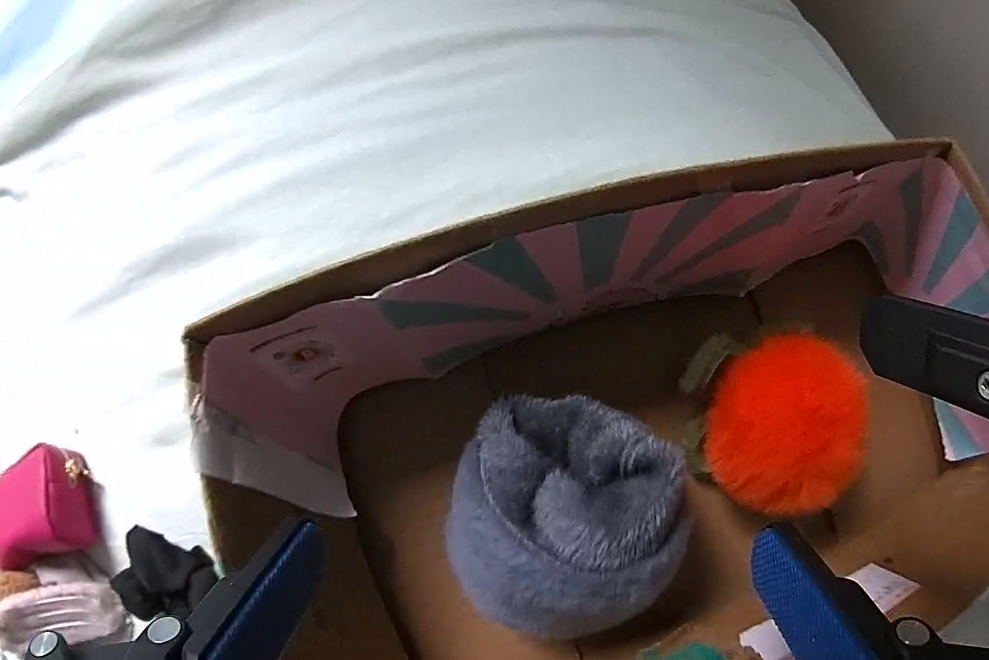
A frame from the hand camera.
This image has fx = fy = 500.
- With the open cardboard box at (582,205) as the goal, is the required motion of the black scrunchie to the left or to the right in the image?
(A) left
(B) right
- (B)
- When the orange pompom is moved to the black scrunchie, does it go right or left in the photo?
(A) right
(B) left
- (B)
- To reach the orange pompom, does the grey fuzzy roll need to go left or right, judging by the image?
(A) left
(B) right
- (B)
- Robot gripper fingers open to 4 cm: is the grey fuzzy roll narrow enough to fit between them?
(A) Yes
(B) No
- (B)
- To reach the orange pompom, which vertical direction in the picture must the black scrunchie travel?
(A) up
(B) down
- (A)
